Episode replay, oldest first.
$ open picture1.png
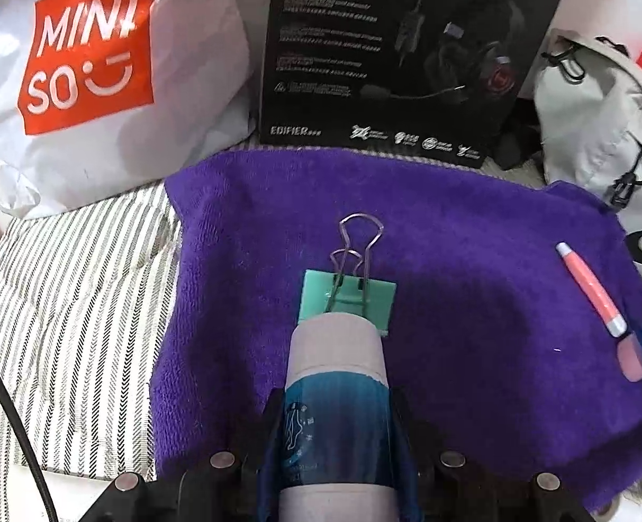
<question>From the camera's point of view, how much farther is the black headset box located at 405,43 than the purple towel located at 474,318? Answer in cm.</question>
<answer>3.1</answer>
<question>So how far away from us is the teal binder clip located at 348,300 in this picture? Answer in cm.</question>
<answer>14.3</answer>
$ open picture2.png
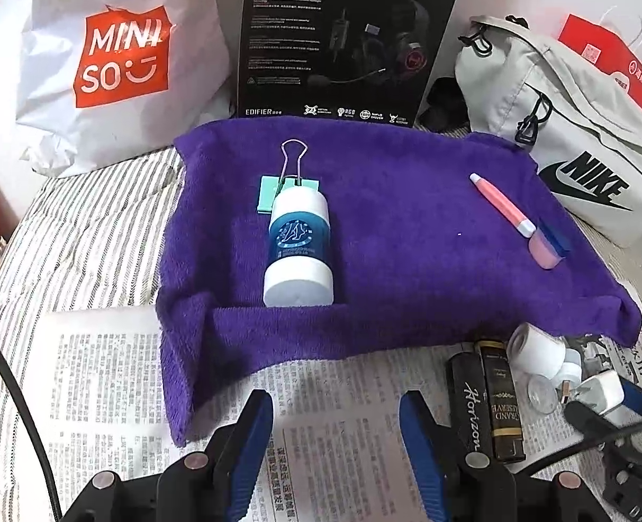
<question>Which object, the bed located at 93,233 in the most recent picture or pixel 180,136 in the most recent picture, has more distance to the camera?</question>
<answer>pixel 180,136 in the most recent picture</answer>
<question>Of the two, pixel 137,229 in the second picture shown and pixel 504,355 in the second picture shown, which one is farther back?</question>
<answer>pixel 137,229 in the second picture shown</answer>
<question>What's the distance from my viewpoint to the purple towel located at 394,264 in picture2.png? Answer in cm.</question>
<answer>21.2</answer>
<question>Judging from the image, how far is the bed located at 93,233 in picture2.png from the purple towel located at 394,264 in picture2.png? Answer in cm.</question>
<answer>23.1</answer>
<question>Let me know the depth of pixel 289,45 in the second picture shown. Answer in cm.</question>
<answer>27.9</answer>
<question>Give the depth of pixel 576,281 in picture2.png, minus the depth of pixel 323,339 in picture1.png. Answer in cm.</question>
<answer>12.7</answer>
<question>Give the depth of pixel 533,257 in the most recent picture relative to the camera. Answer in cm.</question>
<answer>24.2</answer>
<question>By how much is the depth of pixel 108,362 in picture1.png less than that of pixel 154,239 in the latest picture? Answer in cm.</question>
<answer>8.4</answer>
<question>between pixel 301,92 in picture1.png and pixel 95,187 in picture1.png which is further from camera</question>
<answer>pixel 301,92 in picture1.png</answer>
